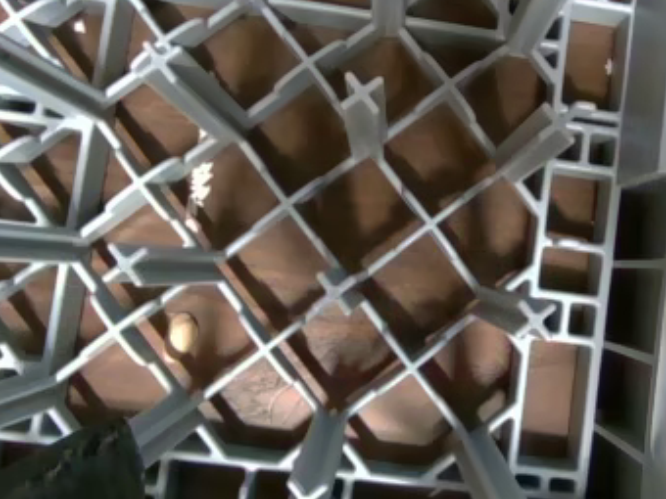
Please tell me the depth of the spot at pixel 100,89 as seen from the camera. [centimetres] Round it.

26

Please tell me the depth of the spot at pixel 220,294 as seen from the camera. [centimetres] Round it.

26

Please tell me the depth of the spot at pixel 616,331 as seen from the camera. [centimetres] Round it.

24

